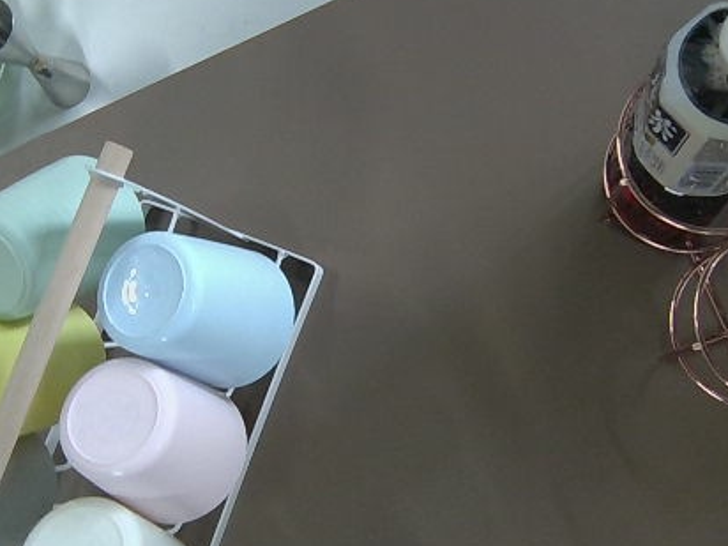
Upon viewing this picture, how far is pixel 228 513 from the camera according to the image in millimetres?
518

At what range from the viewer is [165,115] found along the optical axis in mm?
567

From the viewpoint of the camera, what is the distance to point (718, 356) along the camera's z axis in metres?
0.478

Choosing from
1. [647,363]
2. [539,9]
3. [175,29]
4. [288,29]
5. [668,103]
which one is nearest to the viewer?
[668,103]

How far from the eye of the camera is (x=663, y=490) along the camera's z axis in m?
0.477

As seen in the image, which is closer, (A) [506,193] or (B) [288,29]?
(A) [506,193]

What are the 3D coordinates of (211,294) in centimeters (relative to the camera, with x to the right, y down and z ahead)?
(-7.3, 1.0, 39.1)

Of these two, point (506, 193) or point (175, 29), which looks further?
point (175, 29)

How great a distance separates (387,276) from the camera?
52.3 centimetres

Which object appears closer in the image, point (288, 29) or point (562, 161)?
point (562, 161)

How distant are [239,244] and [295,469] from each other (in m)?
0.149

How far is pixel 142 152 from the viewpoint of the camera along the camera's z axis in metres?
0.566

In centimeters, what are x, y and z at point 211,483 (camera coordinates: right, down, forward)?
(-7.4, 10.2, 39.9)

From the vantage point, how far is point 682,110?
0.326m

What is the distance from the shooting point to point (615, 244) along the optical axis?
0.495 metres

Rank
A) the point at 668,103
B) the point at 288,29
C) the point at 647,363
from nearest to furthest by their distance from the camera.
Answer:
the point at 668,103
the point at 647,363
the point at 288,29

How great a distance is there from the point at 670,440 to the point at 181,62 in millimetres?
455

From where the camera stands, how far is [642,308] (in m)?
0.490

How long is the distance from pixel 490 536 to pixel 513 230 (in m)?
0.186

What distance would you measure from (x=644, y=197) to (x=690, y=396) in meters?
0.143

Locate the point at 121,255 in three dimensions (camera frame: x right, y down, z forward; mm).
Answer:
(-116, -8, 394)

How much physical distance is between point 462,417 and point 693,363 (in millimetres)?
140

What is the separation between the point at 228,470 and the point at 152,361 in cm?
6.8
